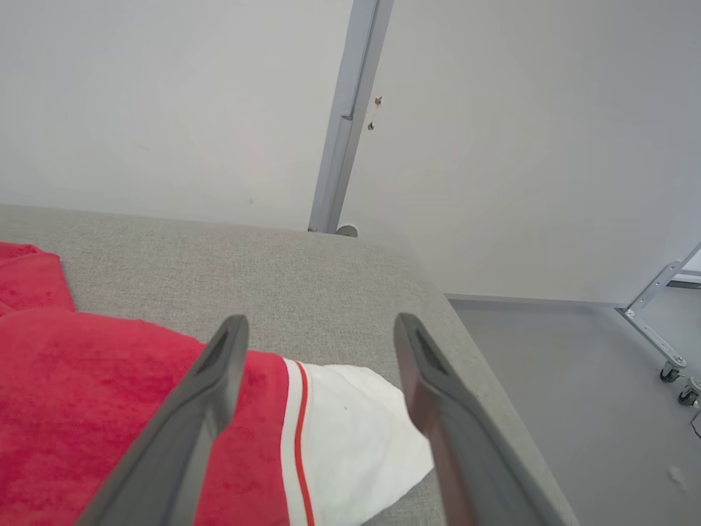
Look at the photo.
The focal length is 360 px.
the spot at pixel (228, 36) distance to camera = 0.405 meters.
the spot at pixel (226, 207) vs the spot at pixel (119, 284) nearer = The spot at pixel (119, 284).
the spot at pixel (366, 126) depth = 0.563 meters.
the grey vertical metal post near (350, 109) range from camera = 0.536 meters.
